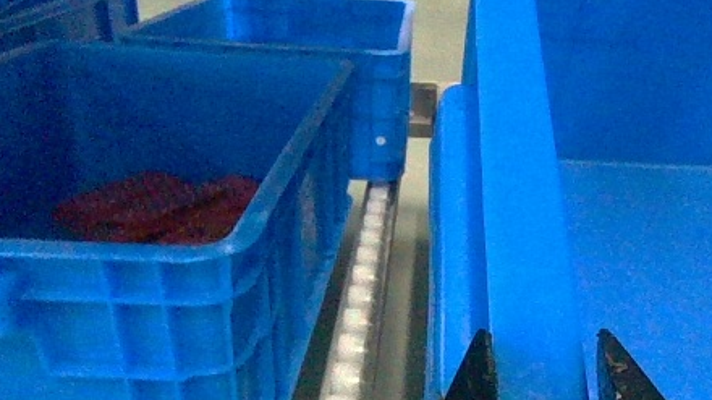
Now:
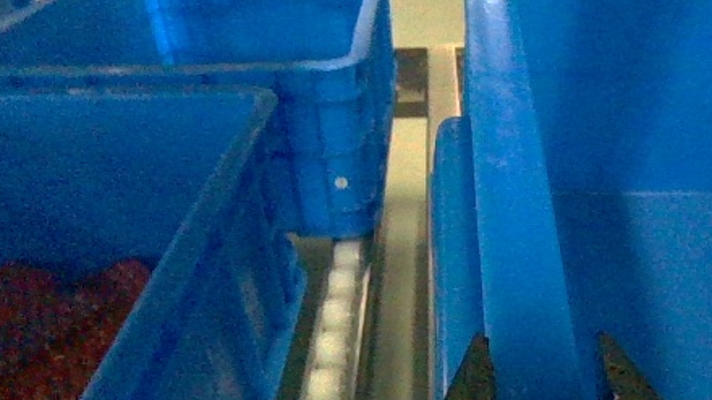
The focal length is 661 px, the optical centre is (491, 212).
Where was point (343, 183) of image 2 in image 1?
[382, 141]
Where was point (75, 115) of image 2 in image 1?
[218, 68]
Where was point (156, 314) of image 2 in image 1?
[304, 138]
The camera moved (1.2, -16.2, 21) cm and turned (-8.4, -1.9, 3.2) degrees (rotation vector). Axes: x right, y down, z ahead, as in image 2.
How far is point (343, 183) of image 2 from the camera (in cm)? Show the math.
Same point in image 1: (382, 141)
Lens distortion: small
Corrected for the turn = (382, 141) rotated by (8.4, 1.9, -3.2) degrees = (395, 47)
Disparity in y = 47 − 183 = -136 px
Pixels from centre = 47 − 212 = -165 px
Depth = (focal length × move down − pixels from centre × move ahead) ÷ disparity = (661 × (-16.2) − (-165) × 21) ÷ (-136) = (-10708.2 − (-3465)) ÷ (-136) = -7243.2 ÷ (-136) = 53.3 cm
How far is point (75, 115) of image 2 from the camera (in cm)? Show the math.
Same point in image 1: (218, 68)
Lens distortion: small
Corrected for the turn = (218, 68) rotated by (8.4, 1.9, -3.2) degrees = (222, -19)
Disparity in x = 222 − 75 = 147 px
Pixels from centre = 222 − 491 = -269 px
Depth = (focal length × move right − pixels from centre × move ahead) ÷ disparity = (661 × 1.2 − (-269) × 21) ÷ 147 = (793.2 − (-5649)) ÷ 147 = 6442.2 ÷ 147 = 43.8 cm
